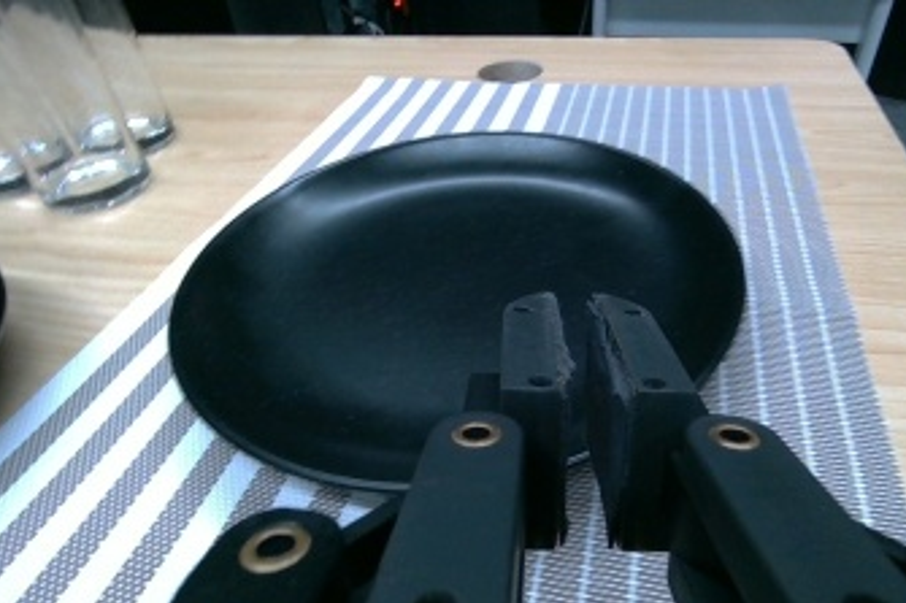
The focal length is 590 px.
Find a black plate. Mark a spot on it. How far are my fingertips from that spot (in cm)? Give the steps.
Where the fingertips would meet: pixel (569, 359), depth ≈ 11.2 cm
Black plate: pixel (347, 290), depth ≈ 24.4 cm
Ahead = object depth - fingertip depth = 24.4 - 11.2 = 13.2 cm
Right of the fingertips ≈ -8.2 cm
Down from the fingertips ≈ -2.1 cm
Straight-line distance = √(ahead² + right² + down²) = √(13.2² + (-8.2)² + (-2.1)²) = 15.7 cm
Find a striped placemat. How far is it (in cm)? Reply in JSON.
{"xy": [104, 488], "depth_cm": 18.9}
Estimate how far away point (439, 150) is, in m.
0.300
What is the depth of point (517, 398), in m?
0.078
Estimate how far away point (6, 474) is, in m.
0.195
